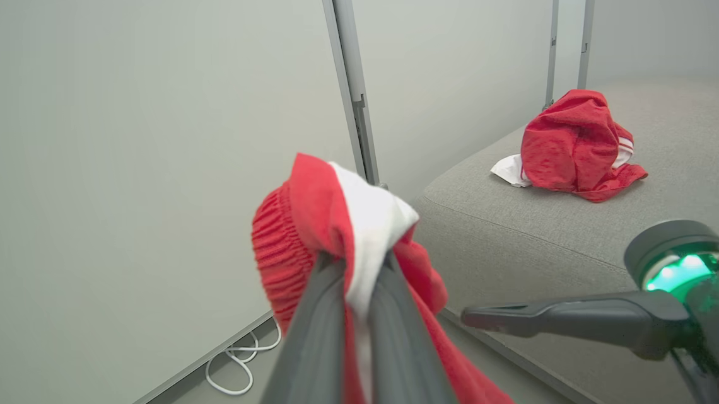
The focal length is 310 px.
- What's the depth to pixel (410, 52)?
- Roughly 83.0 centimetres.
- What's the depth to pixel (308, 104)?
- Roughly 68.8 centimetres.
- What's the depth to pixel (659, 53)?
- Roughly 107.0 centimetres.
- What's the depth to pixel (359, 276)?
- Roughly 7.2 centimetres.
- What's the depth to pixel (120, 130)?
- Roughly 49.6 centimetres.
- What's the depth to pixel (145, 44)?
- Roughly 48.7 centimetres.
